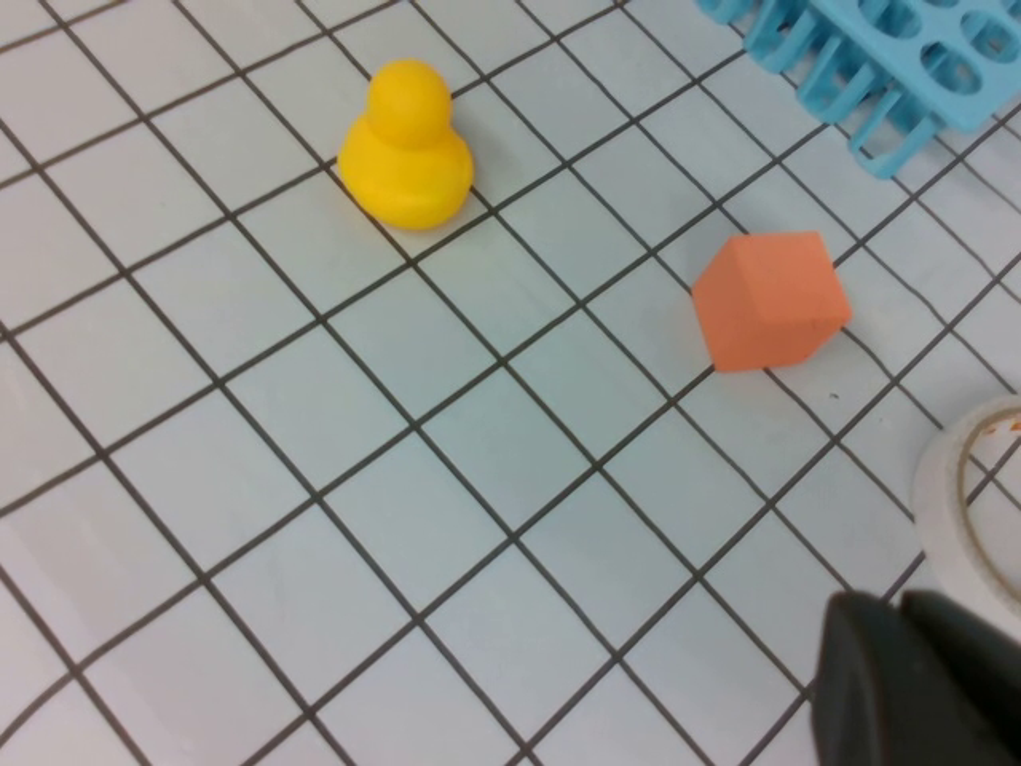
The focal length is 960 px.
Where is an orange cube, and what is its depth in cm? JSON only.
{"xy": [768, 300], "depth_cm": 33.1}
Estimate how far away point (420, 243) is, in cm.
35.7
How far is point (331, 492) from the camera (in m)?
0.308
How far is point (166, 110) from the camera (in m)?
0.355
